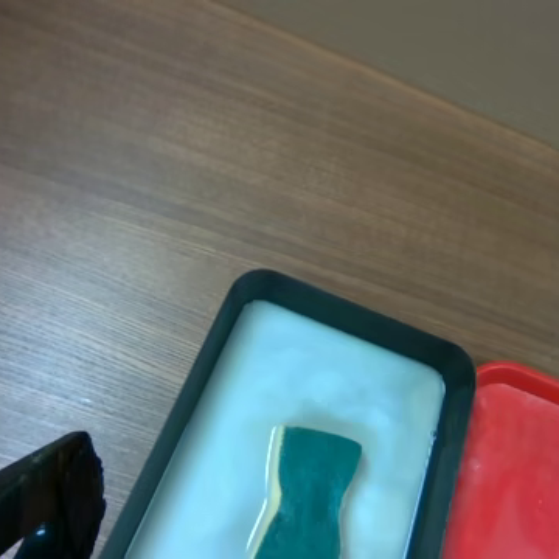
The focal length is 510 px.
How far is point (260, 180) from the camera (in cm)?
44.2
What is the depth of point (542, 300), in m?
0.457
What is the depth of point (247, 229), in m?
0.419
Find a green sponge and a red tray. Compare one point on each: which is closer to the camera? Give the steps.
Green sponge: pixel (312, 465), depth ≈ 32.3 cm
Red tray: pixel (530, 511), depth ≈ 36.9 cm
Depths: 32.3 < 36.9
Answer: green sponge
